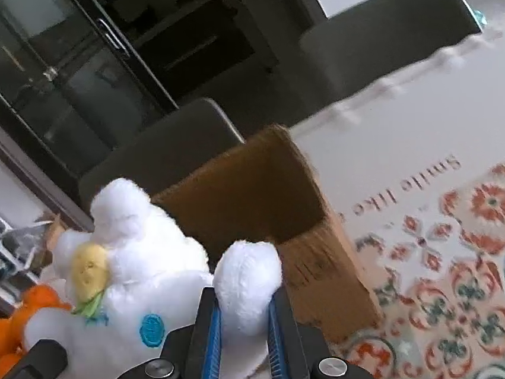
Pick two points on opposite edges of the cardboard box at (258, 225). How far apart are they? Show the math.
Physical span ~ 20.6 cm
Endpoints: (216, 158), (330, 340)
Apparent span = sqrt((330 - 216)**2 + (340 - 158)**2) = 215 px
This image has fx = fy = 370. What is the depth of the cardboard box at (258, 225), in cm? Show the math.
Depth = focal length * physical span / apparent span = 370 * 20.6 / 215 = 35.5 cm
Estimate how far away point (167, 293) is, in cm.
13.2
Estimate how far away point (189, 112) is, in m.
0.660
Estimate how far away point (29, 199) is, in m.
1.692
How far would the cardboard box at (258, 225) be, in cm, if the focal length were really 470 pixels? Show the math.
Depth = focal length * physical span / apparent span = 470 * 20.6 / 215 = 45.0 cm
